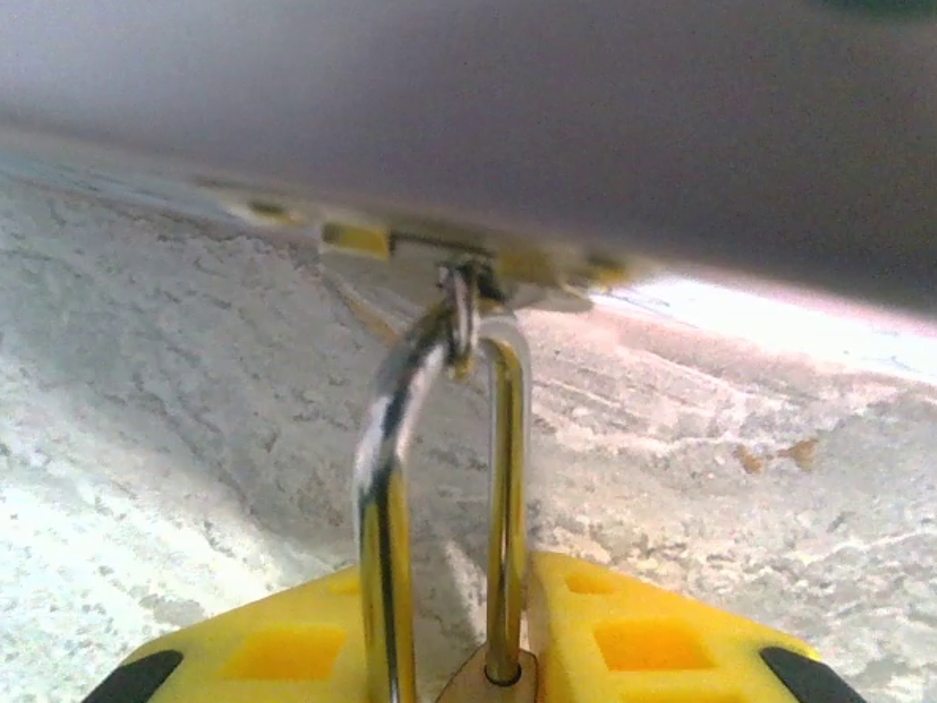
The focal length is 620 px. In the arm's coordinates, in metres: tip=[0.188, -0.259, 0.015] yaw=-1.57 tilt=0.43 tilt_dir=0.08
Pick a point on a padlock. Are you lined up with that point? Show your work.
Padlock: pixel (506, 498)
Spot straight below the gripper: (465, 583)
Gap right in the image ~ 0.006 m
Gap up in the image ~ 0.014 m
Image right, in the arm's axes = (cos(yaw), sin(yaw)) = (cos(-1.57), sin(-1.57)) = (0.001, -1.000)
Image up, in the arm's axes = (-sin(yaw), cos(yaw)) = (1.000, 0.001)
Move = gap right * image right + gap up * image up = 0.006 * (0.001, -1.000) + 0.014 * (1.000, 0.001) = (0.014, -0.006) m
New position = tip + move = (0.188, -0.259) + (0.014, -0.006) = (0.202, -0.265) m
Distance to move = sqrt(0.014**2 + (-0.006)**2) = 0.015 m
Lined up (within 0.02 m)? 0.015 < 0.02, so yes
